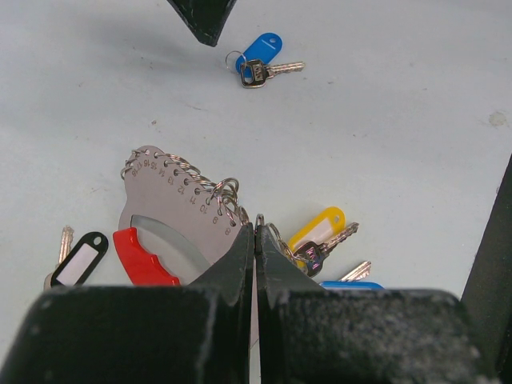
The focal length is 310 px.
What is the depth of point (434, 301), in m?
0.034
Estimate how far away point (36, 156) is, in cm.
25.6
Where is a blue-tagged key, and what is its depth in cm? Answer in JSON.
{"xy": [267, 46], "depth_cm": 25.8}
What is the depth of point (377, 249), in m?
0.200
